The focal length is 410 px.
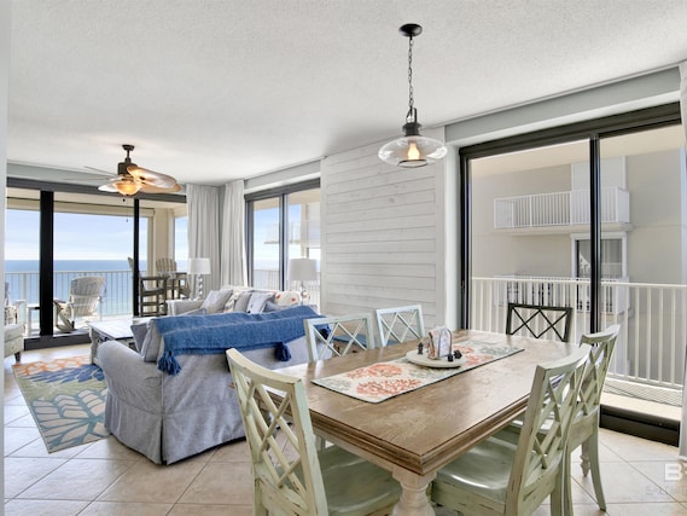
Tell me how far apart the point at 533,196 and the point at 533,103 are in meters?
2.71

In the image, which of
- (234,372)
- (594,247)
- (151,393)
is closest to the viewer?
(234,372)

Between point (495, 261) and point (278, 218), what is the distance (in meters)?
3.47

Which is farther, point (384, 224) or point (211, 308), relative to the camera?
point (211, 308)

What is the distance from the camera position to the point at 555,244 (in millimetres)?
5363

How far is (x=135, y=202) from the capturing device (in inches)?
269

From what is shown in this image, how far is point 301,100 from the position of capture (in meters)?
3.31

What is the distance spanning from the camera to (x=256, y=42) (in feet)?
7.87

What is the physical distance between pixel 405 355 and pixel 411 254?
6.68 feet

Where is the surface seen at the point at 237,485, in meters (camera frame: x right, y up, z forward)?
(-0.61, -1.31, 2.36)

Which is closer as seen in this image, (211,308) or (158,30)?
(158,30)

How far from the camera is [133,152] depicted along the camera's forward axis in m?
5.03

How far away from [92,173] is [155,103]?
3527 mm

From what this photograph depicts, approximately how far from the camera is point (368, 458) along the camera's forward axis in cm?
126

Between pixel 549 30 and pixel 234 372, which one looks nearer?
pixel 234 372

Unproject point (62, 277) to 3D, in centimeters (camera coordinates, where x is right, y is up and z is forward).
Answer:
(-446, -31, 661)

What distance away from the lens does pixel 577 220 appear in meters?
4.97

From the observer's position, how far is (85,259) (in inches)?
268

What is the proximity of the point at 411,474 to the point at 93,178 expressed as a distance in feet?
21.9

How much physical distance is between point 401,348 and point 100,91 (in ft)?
9.66

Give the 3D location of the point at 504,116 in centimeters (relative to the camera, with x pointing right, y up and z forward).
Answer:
(140, 123, 347)

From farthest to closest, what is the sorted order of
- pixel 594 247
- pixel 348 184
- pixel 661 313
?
pixel 348 184
pixel 661 313
pixel 594 247

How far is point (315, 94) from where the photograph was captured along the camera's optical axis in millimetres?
3172
